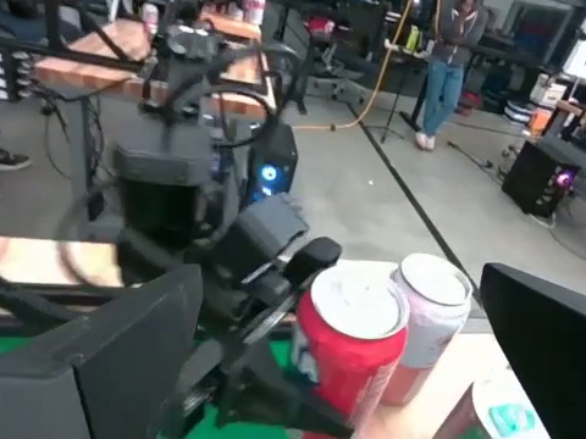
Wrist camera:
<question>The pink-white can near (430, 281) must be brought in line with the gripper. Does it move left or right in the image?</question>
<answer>left</answer>
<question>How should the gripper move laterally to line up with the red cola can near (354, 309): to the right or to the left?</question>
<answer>right</answer>
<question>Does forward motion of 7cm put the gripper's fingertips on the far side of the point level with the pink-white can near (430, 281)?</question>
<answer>nope</answer>
